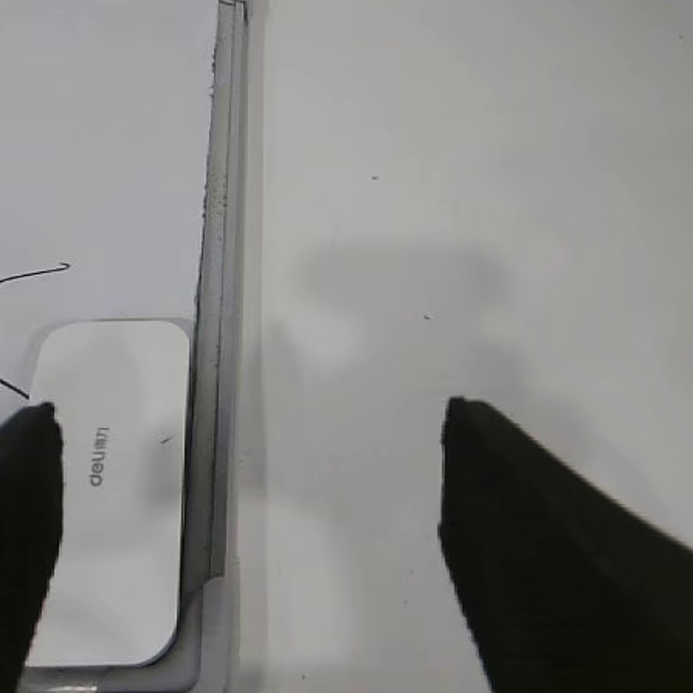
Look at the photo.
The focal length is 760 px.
Forward distance along the gripper's axis, fingertips to the white eraser?
16.2 cm.

How far should you strafe to line up with the white eraser?
5.1 cm left.

